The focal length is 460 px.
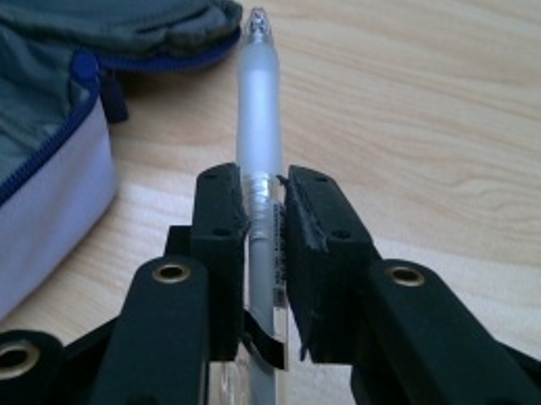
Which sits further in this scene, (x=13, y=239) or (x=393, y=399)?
(x=13, y=239)

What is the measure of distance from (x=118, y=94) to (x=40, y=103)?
0.03 meters

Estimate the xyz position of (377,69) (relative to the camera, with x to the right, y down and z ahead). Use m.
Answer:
(0.053, -0.067, 0.232)

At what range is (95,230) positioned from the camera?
0.552ft

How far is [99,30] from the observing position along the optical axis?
0.16 metres

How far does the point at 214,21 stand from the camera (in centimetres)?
20.1

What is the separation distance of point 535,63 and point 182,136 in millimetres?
187

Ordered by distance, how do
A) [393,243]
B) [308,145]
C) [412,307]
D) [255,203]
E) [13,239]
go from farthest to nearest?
[308,145] → [393,243] → [13,239] → [255,203] → [412,307]

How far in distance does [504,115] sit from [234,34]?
5.20 inches

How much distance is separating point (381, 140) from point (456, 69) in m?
0.07

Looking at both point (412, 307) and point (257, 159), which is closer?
point (412, 307)

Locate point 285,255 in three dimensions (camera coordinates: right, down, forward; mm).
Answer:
(3, 11, 96)

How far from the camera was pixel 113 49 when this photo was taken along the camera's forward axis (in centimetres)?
16.4

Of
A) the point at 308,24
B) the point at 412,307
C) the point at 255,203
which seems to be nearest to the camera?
the point at 412,307

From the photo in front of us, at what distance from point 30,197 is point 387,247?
12.6 centimetres

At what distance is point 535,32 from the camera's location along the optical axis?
0.26m

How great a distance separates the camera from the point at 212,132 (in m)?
0.20

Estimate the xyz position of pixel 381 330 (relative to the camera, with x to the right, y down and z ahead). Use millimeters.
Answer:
(16, 19, 68)

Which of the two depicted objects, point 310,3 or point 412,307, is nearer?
point 412,307

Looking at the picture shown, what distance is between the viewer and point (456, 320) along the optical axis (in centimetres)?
6.4

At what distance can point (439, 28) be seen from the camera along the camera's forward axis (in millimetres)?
256

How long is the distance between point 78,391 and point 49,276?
0.11 m

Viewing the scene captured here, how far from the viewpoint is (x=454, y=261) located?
6.98 inches
